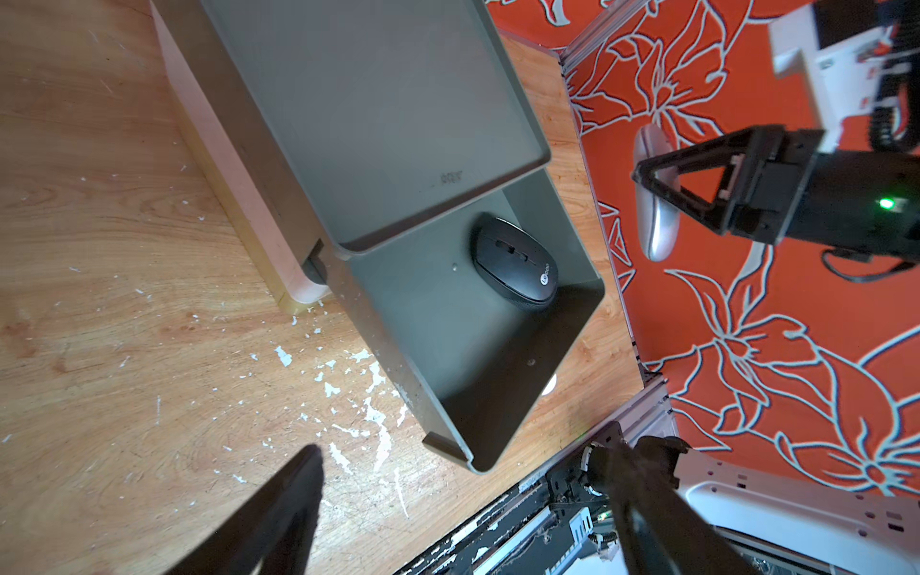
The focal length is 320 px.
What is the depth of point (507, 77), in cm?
26.3
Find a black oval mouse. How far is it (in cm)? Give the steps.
Position in the image: (515, 264)
Edge pixels: (473, 232), (555, 296)
Size in pixels = sqrt((555 - 473)^2 + (296 - 232)^2) = 104 px
Actual size: about 9.4 cm
Distance from the camera = focal length * actual size / size in pixels = 320 * 9.4 / 104 = 28.9 cm
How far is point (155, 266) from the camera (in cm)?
27.6
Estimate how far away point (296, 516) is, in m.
0.08
